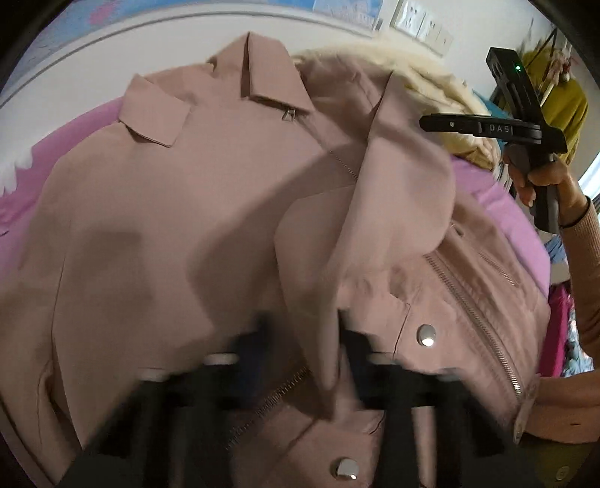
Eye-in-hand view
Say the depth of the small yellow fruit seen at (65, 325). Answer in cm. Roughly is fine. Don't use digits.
no small yellow fruit in view
Where in the image can you see a pink jacket?
(195, 210)
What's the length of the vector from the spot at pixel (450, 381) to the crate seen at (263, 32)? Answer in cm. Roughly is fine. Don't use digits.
crate not visible
